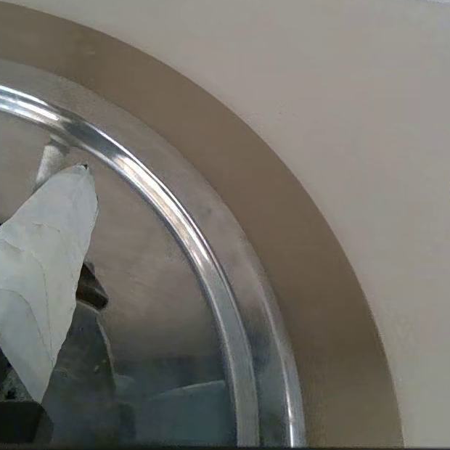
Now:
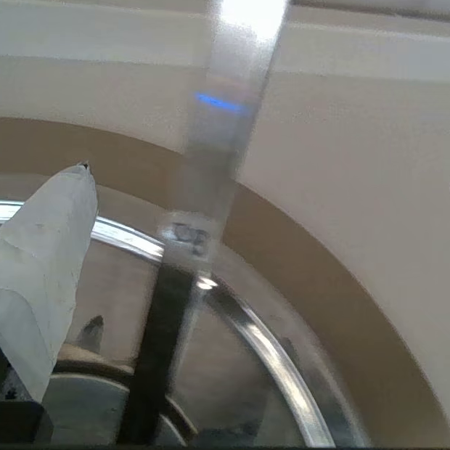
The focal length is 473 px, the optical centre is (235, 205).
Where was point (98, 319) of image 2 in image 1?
hidden
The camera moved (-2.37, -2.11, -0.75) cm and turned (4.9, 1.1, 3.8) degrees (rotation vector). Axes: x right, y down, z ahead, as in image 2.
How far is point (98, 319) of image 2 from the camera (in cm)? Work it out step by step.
Match in image 1: hidden, so can't triangulate
Depth by eye ≈ 16.5 cm
